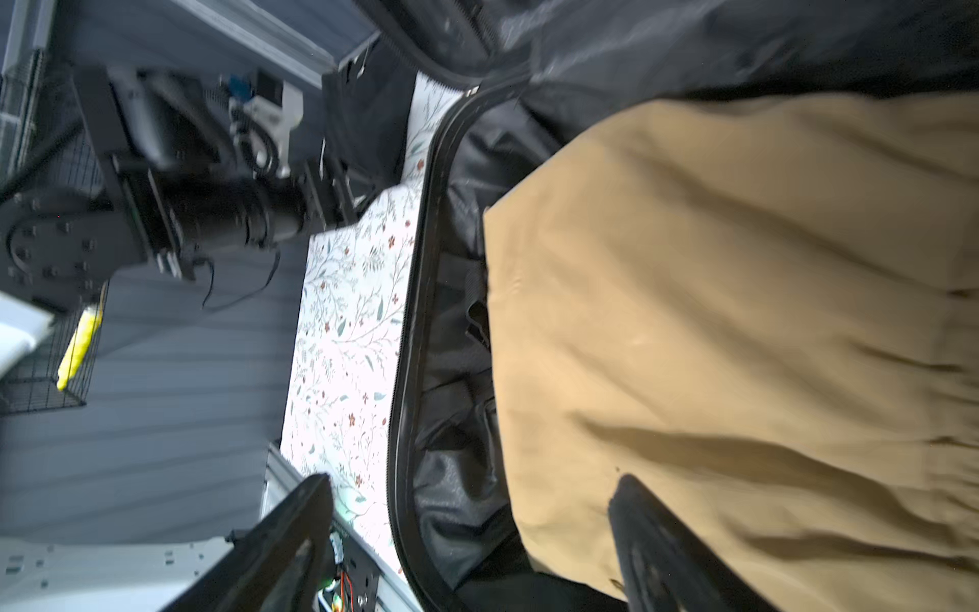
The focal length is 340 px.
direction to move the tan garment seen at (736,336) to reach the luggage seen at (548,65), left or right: left
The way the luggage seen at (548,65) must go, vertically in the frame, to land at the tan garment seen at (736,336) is down.
